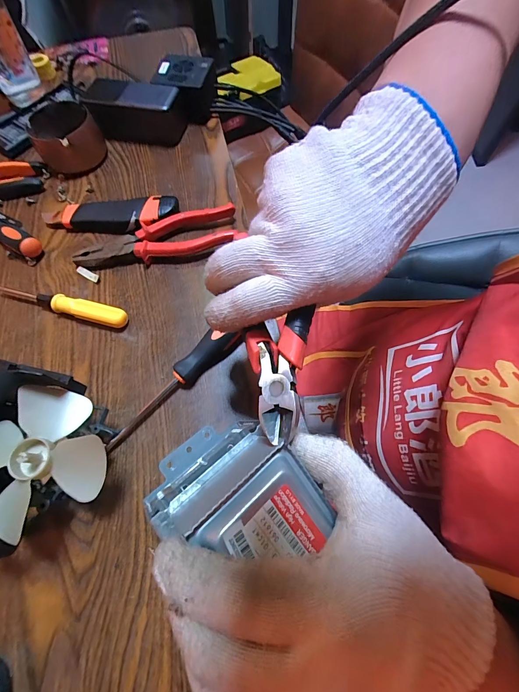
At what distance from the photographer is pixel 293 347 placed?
0.605 feet

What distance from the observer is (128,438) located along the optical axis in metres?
0.291

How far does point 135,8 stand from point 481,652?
125.2 centimetres

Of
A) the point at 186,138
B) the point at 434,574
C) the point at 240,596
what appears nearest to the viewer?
the point at 240,596

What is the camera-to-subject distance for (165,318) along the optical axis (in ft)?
1.121

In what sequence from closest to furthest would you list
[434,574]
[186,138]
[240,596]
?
[240,596] < [434,574] < [186,138]

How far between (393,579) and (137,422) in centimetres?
23.6

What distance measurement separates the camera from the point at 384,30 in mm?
666

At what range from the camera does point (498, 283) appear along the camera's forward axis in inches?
10.08

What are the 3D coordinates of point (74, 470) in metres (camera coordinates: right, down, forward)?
(-0.135, 0.091, 0.226)

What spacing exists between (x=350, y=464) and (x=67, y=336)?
1.037 ft

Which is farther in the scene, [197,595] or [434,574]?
[434,574]

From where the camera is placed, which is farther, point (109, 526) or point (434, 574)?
point (109, 526)

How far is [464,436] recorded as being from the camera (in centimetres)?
24.0

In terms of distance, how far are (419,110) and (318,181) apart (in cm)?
6.3

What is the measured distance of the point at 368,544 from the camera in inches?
5.91

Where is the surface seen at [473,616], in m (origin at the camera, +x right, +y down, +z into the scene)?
(0.107, 0.135, 0.156)

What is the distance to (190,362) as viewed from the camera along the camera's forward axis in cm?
29.5

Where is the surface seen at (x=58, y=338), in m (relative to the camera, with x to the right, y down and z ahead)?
(-0.218, -0.008, 0.336)

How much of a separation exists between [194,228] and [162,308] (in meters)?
0.114

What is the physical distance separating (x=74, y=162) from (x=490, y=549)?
59.4cm

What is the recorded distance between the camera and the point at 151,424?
0.296 m

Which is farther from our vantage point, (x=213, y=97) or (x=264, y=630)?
(x=213, y=97)
